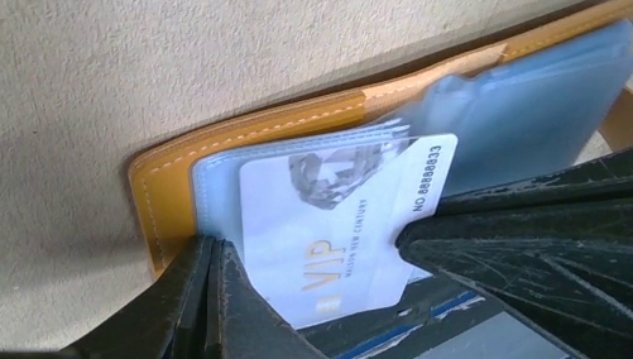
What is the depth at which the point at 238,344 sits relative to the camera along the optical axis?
7.8 cm

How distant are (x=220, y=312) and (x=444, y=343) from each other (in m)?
0.28

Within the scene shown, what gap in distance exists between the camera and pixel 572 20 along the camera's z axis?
16.1 cm

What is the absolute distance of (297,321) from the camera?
18.7 centimetres

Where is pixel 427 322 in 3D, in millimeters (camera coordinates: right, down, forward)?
(56, 74, 296)

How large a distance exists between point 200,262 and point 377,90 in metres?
0.06

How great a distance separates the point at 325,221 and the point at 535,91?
7.2 centimetres

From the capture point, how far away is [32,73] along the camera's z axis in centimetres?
8.7

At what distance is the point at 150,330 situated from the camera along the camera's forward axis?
8.1cm

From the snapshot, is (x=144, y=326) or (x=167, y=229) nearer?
(x=144, y=326)

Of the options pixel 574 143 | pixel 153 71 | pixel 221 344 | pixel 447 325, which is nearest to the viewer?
pixel 221 344

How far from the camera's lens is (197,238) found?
0.446ft

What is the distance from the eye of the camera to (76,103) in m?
0.10

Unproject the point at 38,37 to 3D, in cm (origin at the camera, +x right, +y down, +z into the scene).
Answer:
(-4.6, -2.4, 8.4)

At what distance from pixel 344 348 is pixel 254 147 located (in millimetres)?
163

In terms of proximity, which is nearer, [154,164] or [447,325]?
[154,164]

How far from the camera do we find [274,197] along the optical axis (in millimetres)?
139

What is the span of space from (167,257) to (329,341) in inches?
5.12

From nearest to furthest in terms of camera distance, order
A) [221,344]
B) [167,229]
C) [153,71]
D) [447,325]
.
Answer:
[221,344]
[153,71]
[167,229]
[447,325]

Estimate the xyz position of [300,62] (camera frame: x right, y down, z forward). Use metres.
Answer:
(-0.004, -0.026, 0.121)

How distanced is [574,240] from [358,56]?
6.9 centimetres

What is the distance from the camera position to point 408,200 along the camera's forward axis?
15.6cm
